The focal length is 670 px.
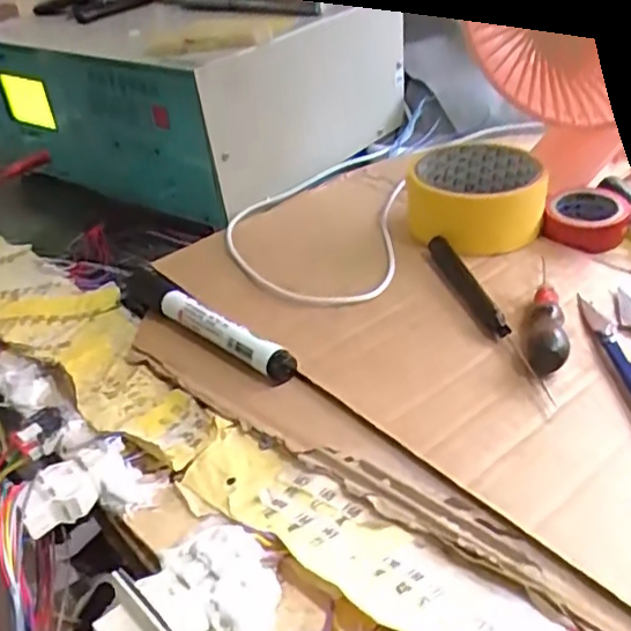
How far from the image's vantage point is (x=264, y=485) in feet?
0.956

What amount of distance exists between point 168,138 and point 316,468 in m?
0.316

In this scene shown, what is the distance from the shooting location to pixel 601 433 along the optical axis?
0.955 ft

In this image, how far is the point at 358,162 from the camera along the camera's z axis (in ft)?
1.870

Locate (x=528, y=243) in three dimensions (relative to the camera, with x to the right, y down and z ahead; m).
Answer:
(0.137, -0.046, 0.429)

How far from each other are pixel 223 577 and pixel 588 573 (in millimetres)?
129

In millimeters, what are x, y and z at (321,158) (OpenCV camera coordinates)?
(6, -138, 589)

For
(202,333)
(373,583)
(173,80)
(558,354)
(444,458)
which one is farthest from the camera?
(173,80)

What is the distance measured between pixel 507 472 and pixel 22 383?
0.253m

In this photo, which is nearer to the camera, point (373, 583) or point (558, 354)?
point (373, 583)

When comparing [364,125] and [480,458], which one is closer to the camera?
[480,458]

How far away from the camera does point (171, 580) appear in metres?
0.238

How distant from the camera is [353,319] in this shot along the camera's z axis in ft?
1.214

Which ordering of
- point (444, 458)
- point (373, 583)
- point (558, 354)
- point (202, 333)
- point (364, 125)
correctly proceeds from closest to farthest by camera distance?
point (373, 583), point (444, 458), point (558, 354), point (202, 333), point (364, 125)

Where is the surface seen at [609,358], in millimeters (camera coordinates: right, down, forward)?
(146, 22, 332)

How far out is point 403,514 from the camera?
26.5 centimetres

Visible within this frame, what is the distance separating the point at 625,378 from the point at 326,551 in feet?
0.549

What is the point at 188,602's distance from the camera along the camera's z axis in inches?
9.23

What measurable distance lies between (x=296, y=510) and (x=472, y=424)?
0.288 feet

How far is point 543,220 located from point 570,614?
0.878 ft

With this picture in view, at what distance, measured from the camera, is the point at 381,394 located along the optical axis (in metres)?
0.316

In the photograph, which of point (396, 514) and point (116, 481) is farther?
point (116, 481)

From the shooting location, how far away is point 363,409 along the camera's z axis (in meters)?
0.312
